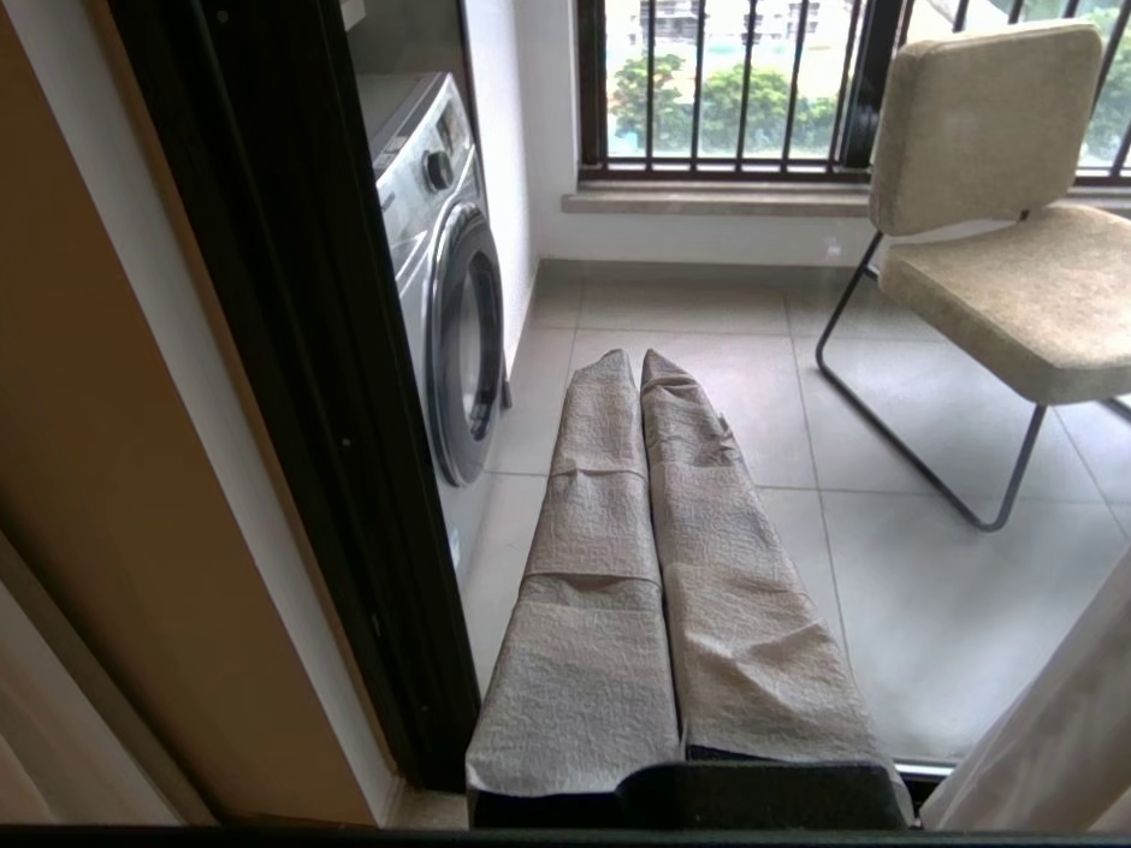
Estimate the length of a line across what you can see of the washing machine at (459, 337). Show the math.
True span ≈ 79.6 cm
Edges: (408, 75), (489, 490)
Apparent span = √((489 - 408)² + (490 - 75)²) = 423 px
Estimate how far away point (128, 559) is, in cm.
72.0
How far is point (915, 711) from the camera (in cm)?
129.4
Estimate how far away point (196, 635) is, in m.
0.792
